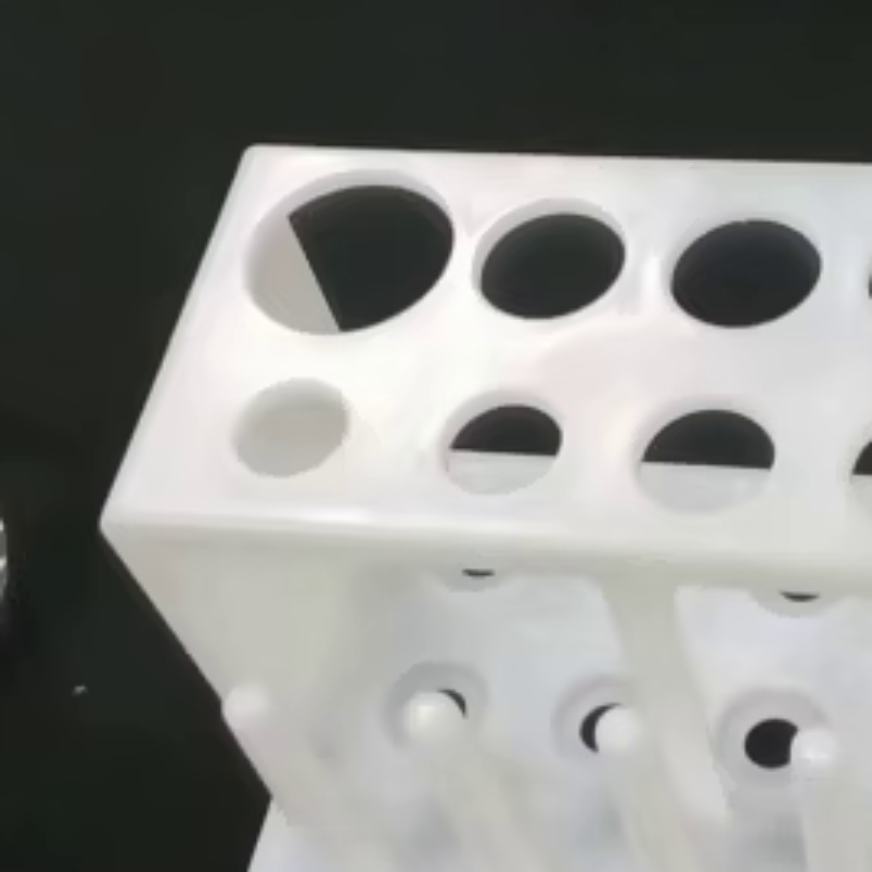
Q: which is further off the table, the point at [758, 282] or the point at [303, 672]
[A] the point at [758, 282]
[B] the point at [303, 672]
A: A
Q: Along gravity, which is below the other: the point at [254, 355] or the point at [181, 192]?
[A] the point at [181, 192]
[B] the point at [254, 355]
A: A
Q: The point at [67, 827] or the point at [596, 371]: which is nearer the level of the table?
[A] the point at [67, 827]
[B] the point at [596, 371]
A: A
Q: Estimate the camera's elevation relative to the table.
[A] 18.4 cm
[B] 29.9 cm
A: B
